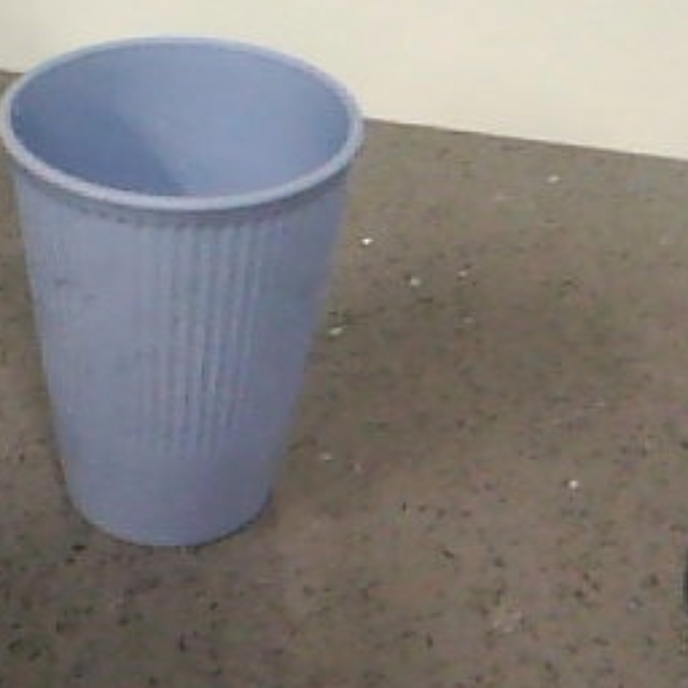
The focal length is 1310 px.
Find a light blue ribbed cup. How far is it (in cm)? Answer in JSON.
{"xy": [181, 162], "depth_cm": 34.1}
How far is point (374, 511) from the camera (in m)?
0.342
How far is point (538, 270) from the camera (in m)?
0.445
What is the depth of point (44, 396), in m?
0.376
